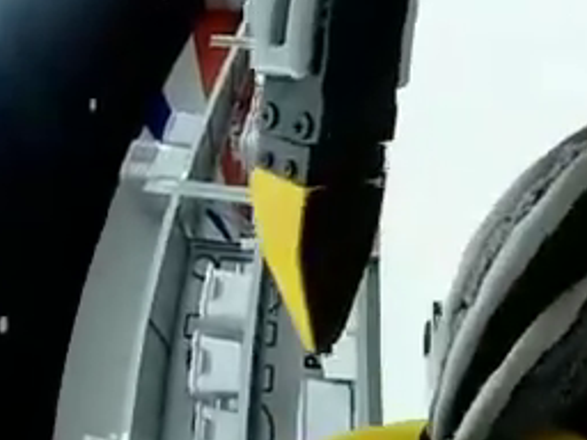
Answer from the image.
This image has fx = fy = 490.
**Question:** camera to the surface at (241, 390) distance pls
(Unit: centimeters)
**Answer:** 221.0

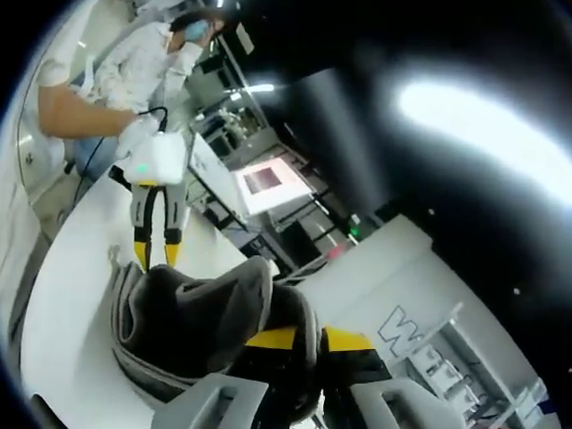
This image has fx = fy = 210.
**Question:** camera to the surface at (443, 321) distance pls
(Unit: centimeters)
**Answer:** 141.7

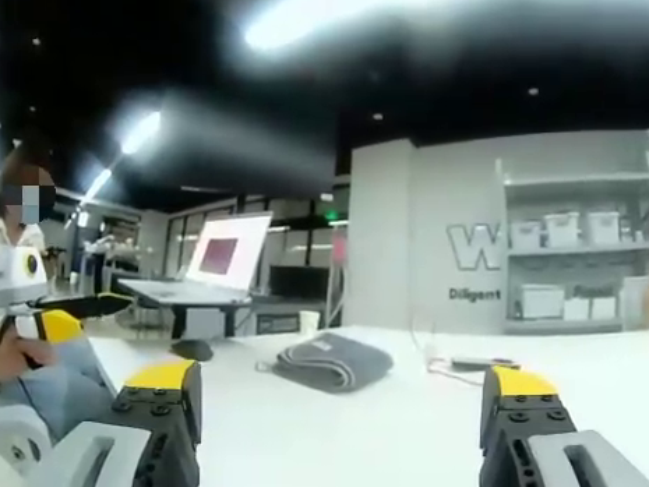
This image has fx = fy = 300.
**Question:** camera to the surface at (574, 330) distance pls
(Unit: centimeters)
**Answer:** 163.2

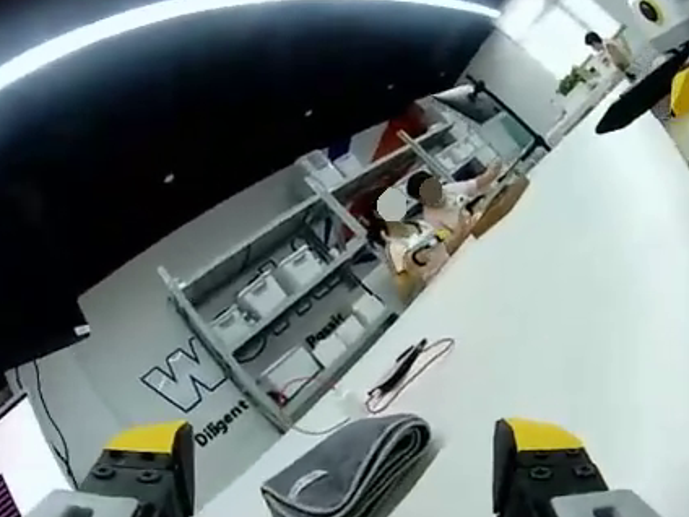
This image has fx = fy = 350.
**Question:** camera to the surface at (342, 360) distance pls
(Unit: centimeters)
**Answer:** 253.2

